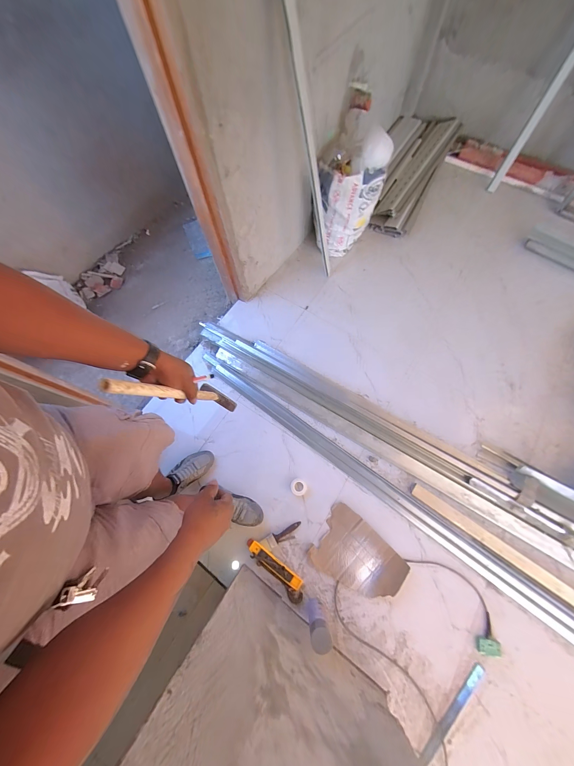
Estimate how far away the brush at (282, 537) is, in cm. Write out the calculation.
Edges: (264, 546), (300, 521)
Actual span across the view ≈ 17.3 cm
Span in the image = √((300 − 264)² + (546 − 521)²) = 44 px
Focal length ≈ 260 px
Distance = focal length × actual span ÷ span in the image = 260 × 17.3 ÷ 44 = 102.2 cm
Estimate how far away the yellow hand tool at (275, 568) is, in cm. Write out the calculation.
Edges: (247, 542), (302, 588)
Actual span across the view ≈ 26.7 cm
Span in the image = √((302 − 247)² + (588 − 542)²) = 72 px
Distance = focal length × actual span ÷ span in the image = 260 × 26.7 ÷ 72 = 96.4 cm
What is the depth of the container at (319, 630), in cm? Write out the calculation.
Edges: (314, 598), (323, 655)
Actual span across the view ≈ 18.8 cm
Span in the image = √((323 − 314)² + (655 − 598)²) = 58 px
Distance = focal length × actual span ÷ span in the image = 260 × 18.8 ÷ 58 = 84.3 cm
